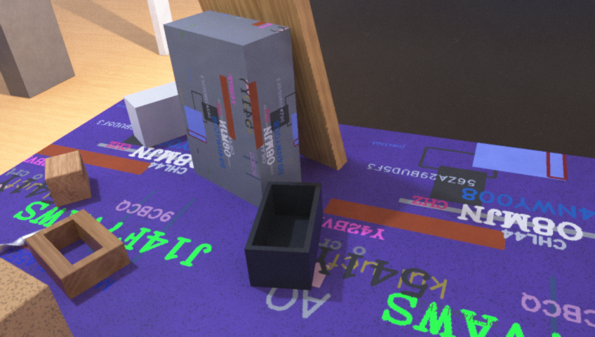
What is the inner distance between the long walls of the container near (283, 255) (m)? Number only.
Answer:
0.036
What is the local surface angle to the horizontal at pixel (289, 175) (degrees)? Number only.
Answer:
90
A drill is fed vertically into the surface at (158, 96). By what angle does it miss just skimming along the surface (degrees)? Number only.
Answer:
89
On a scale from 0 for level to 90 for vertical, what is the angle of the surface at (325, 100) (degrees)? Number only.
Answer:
90
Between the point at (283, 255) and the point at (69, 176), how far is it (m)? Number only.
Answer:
0.227
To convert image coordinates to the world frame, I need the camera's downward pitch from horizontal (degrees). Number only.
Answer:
33
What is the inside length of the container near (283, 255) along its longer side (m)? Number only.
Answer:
0.072
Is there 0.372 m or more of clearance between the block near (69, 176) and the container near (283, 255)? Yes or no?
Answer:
no
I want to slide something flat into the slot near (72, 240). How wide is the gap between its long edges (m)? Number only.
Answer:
0.024
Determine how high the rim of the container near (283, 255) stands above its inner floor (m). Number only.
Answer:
0.031
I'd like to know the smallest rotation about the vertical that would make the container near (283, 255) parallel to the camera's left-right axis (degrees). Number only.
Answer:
82
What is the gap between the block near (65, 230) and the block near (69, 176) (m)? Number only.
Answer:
0.046
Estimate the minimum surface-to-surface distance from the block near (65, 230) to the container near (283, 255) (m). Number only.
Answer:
0.098
